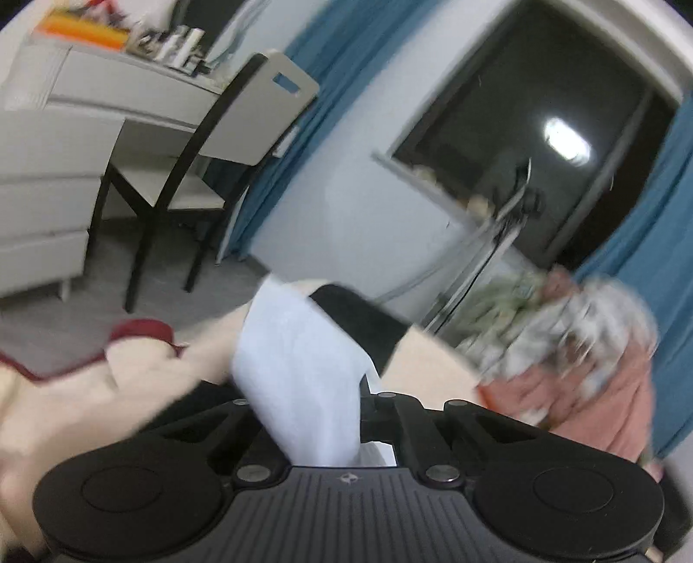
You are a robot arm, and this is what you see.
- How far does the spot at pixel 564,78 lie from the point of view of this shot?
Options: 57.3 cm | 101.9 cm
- 101.9 cm
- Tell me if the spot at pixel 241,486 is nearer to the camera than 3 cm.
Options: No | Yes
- No
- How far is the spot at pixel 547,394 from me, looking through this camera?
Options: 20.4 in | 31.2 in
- 31.2 in
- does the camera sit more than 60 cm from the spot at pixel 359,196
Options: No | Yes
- Yes
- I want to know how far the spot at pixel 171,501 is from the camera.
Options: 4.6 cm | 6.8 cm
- 4.6 cm
